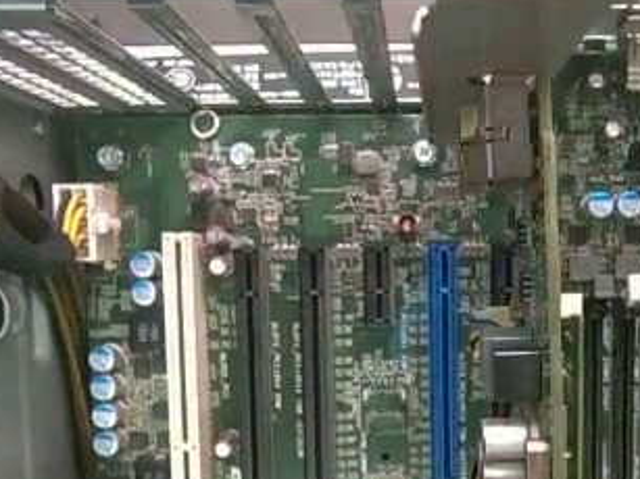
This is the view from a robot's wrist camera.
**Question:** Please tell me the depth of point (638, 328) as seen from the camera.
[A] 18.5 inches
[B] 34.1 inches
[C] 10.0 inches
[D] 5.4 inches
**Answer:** C

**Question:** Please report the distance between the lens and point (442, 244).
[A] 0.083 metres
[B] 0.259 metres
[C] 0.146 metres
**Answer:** B

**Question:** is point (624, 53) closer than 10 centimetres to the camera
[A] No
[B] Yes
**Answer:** A

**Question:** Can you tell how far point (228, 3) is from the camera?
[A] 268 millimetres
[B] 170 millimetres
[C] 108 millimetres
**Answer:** B

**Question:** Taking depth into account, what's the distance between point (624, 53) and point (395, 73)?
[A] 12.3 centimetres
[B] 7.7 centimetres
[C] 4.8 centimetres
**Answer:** B

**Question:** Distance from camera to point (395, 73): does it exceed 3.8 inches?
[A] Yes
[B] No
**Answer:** A

